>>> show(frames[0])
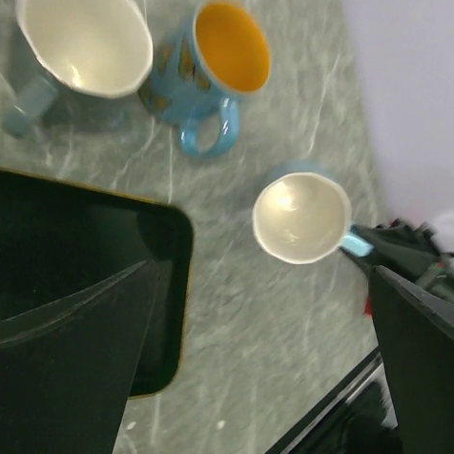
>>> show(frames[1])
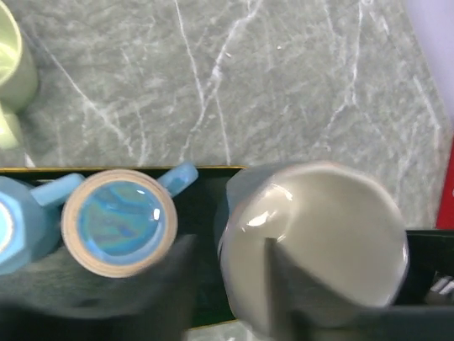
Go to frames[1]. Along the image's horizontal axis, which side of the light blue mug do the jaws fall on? right
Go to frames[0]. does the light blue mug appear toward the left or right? right
